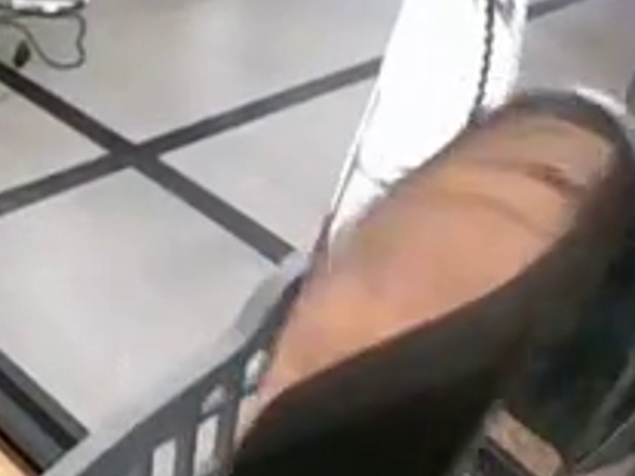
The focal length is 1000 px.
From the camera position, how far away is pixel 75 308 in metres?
1.66

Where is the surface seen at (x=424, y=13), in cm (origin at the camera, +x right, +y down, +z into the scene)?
(1.5, -3.3, 15.7)

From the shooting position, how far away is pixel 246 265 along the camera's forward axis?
1.86 meters

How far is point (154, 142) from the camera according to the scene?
2.20 m

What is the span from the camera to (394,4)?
9.930 ft

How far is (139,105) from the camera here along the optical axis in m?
2.33

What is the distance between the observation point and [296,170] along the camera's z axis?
7.163 feet

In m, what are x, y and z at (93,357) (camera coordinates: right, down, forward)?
(-0.364, 0.193, 1.564)

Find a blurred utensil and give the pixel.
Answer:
[443,348]

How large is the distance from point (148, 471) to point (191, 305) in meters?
1.57

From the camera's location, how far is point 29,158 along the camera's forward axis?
206.3cm

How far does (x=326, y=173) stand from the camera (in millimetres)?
2191
